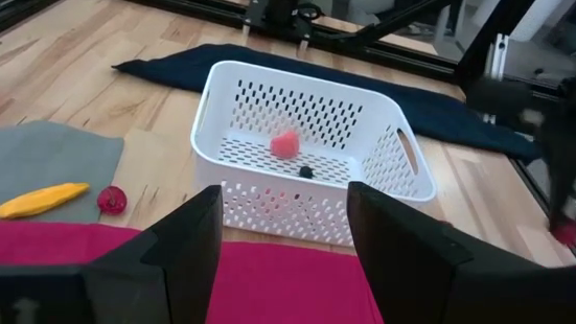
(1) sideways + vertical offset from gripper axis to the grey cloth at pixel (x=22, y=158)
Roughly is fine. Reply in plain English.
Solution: To center the grey cloth at pixel (x=22, y=158) on the tool axis, the gripper moves 0.21 metres to the left and 0.06 metres down.
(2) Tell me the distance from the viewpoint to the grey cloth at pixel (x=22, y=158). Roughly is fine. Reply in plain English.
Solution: The grey cloth at pixel (x=22, y=158) sits about 0.29 metres away.
